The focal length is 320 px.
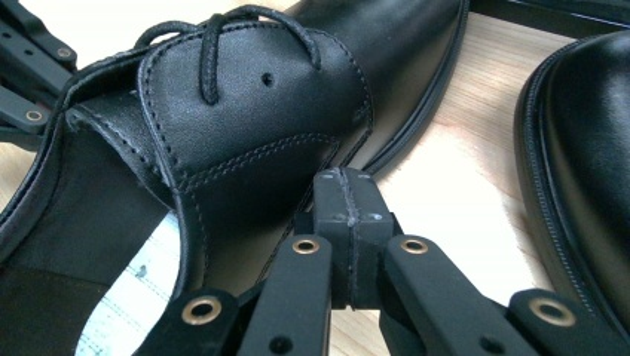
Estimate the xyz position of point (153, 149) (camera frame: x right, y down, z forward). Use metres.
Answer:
(-0.045, -0.008, 0.090)

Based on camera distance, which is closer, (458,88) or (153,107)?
(153,107)

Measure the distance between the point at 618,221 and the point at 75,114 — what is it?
16.6 cm

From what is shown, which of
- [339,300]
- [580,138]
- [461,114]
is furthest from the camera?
[461,114]

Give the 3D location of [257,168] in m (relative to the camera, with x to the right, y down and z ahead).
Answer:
(-0.016, -0.003, 0.095)

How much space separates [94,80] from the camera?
0.094 metres

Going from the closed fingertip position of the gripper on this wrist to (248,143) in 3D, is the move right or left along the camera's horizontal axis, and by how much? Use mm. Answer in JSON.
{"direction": "left", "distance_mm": 29}

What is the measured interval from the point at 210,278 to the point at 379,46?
3.91 inches

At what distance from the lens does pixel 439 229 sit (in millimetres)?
148

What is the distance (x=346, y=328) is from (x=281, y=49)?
0.118 m

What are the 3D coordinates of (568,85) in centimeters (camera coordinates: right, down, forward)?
(9.3, -3.4, 11.7)

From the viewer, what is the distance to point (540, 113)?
0.405ft

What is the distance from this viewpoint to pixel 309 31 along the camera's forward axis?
0.098 metres

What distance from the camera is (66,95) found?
0.094 metres

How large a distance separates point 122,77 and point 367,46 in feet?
0.263

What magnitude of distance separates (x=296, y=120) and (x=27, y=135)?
117 mm

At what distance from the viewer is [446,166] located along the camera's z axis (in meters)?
0.158

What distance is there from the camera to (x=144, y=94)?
0.090m

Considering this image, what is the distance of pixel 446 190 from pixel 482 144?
3.0 cm

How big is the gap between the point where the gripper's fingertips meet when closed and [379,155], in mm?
46

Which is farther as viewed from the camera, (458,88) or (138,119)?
(458,88)

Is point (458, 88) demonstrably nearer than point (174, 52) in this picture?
No

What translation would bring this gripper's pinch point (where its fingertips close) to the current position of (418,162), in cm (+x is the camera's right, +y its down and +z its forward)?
(4.4, -1.4, 5.0)

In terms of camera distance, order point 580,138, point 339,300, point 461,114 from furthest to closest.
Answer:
point 461,114 → point 580,138 → point 339,300

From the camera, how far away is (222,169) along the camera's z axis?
97mm

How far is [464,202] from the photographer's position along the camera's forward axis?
0.149m

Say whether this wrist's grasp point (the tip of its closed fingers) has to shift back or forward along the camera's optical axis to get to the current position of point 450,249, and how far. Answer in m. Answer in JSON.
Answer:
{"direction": "forward", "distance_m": 0.031}
